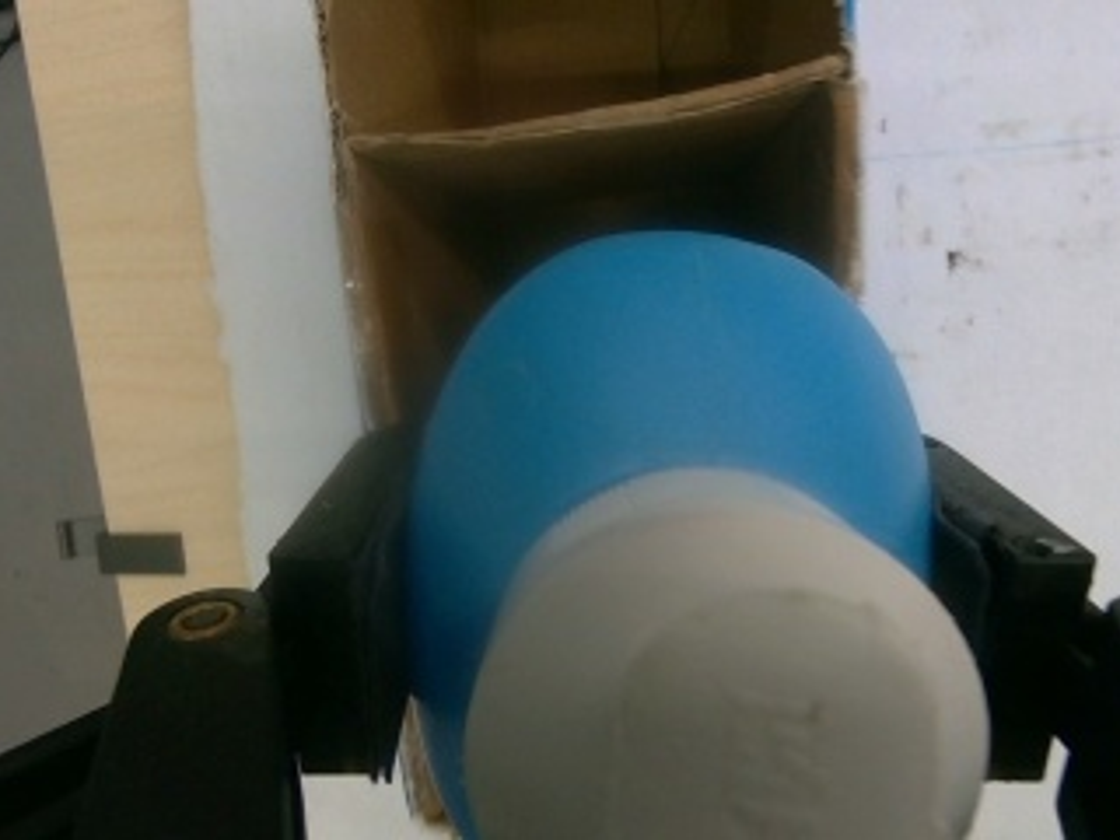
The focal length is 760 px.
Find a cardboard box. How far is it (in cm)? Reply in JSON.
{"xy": [554, 124], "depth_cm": 14.4}
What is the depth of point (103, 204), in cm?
34.4
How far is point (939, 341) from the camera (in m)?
0.300
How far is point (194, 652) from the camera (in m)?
0.064
